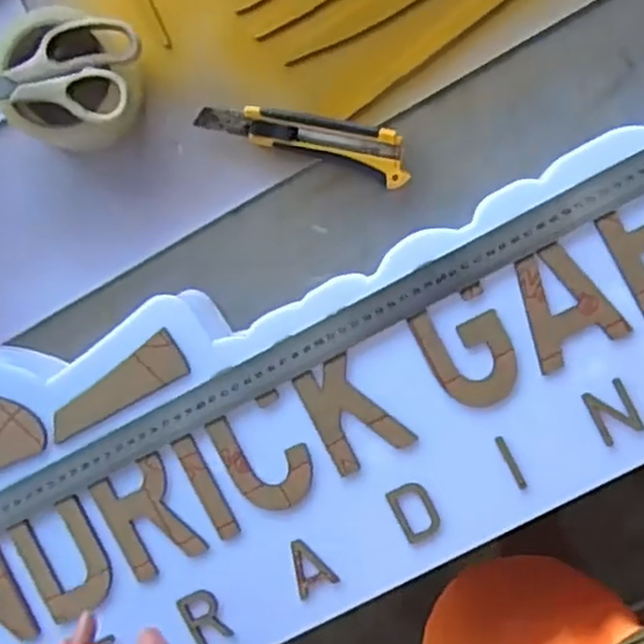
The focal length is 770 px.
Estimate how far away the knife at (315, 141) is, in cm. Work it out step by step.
Opposite edges: (200, 109), (409, 176)
Actual size parallel to the image plane ≈ 17.3 cm
Size in the image = √((409 − 200)² + (176 − 109)²) = 219 px
Distance from the camera = focal length × actual size ÷ size in the image = 770 × 17.3 ÷ 219 = 60.8 cm
